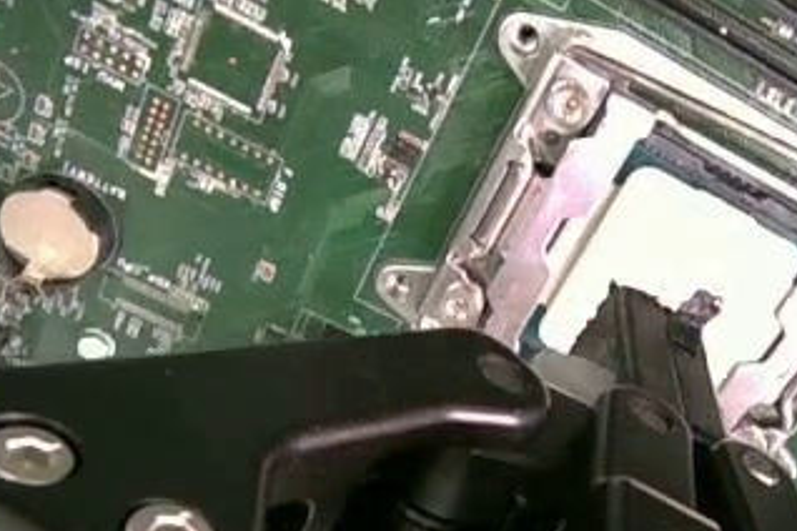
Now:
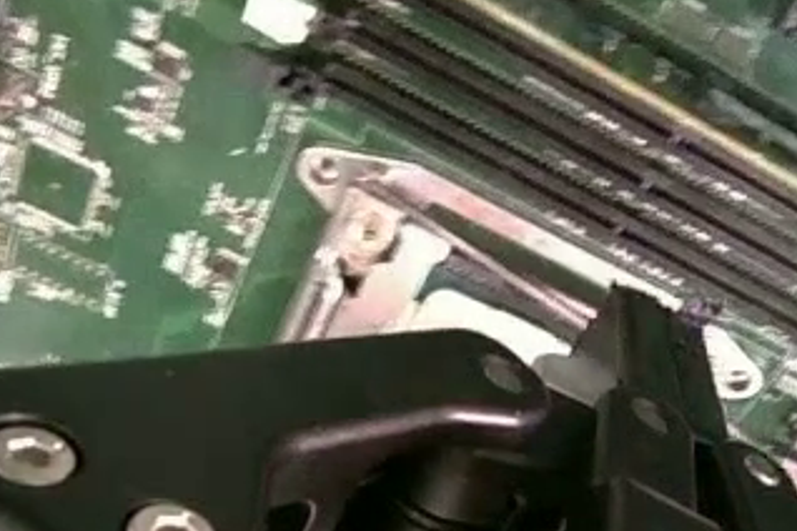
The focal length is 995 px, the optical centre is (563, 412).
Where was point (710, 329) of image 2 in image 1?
out of view
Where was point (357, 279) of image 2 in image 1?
[545, 163]
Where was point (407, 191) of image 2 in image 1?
[612, 61]
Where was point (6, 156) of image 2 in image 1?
[182, 27]
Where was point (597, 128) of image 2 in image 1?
out of view
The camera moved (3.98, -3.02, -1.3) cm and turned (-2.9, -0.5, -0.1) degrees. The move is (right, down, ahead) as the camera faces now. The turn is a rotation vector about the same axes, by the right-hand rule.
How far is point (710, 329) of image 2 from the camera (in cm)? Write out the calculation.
Match in image 1: out of view, so can't triangulate
Estimated depth ~ 20.3 cm
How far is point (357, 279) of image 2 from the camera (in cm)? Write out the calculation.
Match in image 1: (545, 163)
Lens distortion: small
With the camera's turn undone = (545, 163) rotated by (2.9, 0.5, 0.1) degrees = (554, 109)
Parallax in x = 554 - 357 = 197 px
Pixels from centre = 554 - 563 = -9 px
Depth = (focal length * move right - pixels from centre * move ahead) / parallax = (995 * 3.98 - (-9) * (-1.3)) / 197 = (3960.1 - 11.7) / 197 = 3948.4 / 197 = 20.0 cm
